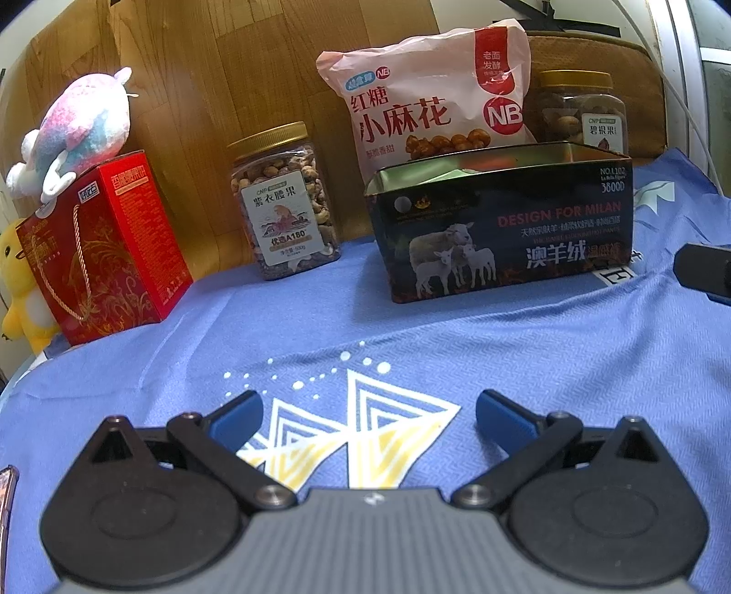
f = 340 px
For this image, determine the depth of the pecan jar seen at (580, 114).
(A) 41.0 centimetres (B) 26.0 centimetres

(B)

How much is the distance from the red gift box seen at (105, 247) to the blue cloth seen at (457, 343)?
(A) 17.3 centimetres (B) 74.8 centimetres (C) 36.0 centimetres (D) 155.5 centimetres

(C)

Camera distance of the pink snack bag seen at (425, 96)?
(A) 8.9 centimetres (B) 15.8 centimetres (C) 50.1 centimetres (D) 28.2 centimetres

(D)

Of the red gift box seen at (105, 247) and the open dark tin box seen at (503, 229), which sits deeper in the scene?
(A) the red gift box (B) the open dark tin box

(A)

How far back from the lens is the blue cloth seen at (457, 343)?
(A) 11.4 centimetres (B) 7.1 centimetres (C) 4.4 centimetres (D) 18.4 centimetres

(D)

Tell me how far into the scene the cashew jar seen at (283, 201) sits, measured from the camera.
(A) 30.8 centimetres (B) 58.1 centimetres

(A)

Is the wood-pattern board seen at (229, 69) less than 70 centimetres away from where the picture was taken?
(A) Yes (B) No

(A)

